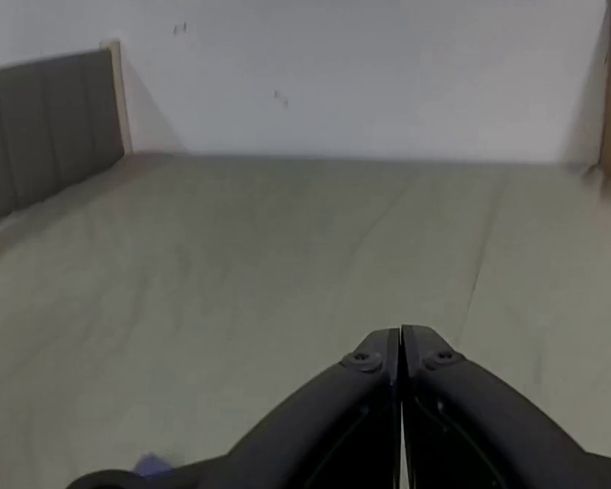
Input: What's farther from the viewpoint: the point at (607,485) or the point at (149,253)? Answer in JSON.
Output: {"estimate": "point at (149,253)"}
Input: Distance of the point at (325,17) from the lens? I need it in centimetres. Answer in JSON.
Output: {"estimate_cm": 101.3}
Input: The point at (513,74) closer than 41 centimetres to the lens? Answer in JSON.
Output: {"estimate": false}
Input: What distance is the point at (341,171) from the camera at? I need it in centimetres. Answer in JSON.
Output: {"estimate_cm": 106.5}
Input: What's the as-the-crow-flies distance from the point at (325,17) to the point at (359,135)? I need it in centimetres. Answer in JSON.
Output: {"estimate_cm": 34.7}
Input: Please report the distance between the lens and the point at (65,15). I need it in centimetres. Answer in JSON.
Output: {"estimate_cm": 126.3}
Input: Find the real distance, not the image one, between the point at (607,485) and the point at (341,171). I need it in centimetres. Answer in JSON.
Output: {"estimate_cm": 104.5}
